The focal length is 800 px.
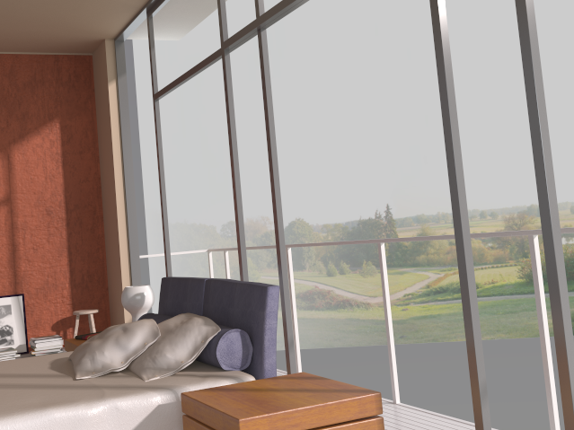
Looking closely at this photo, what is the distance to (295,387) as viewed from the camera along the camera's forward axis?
10.4ft

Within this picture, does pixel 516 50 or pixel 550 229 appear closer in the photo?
pixel 550 229

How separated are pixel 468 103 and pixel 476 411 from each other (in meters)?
21.0

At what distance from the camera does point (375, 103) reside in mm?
23821

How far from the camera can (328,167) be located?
24.2 m

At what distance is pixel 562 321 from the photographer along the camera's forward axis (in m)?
2.65

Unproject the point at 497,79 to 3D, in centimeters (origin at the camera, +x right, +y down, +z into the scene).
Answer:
(609, -393, 2298)

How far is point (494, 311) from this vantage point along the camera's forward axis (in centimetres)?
2300

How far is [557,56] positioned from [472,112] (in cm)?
284

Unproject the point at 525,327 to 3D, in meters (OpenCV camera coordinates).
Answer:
(6.71, 3.15, 22.81)

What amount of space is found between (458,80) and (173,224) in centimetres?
985

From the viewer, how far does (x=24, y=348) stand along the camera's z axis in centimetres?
746

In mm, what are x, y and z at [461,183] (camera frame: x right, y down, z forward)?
(661, -120, 3031)

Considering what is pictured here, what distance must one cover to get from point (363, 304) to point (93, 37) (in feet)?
57.7

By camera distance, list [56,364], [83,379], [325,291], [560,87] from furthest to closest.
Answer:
[325,291], [560,87], [56,364], [83,379]

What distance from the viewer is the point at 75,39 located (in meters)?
7.36

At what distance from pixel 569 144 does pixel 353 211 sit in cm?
644

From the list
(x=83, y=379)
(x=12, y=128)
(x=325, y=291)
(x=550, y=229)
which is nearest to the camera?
(x=550, y=229)

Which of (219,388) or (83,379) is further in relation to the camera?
(83,379)

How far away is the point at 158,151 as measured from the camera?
259 inches

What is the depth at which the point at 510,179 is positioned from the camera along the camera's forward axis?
22.9m

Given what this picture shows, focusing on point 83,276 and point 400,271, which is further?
point 400,271

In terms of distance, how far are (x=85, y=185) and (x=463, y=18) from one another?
17797 mm
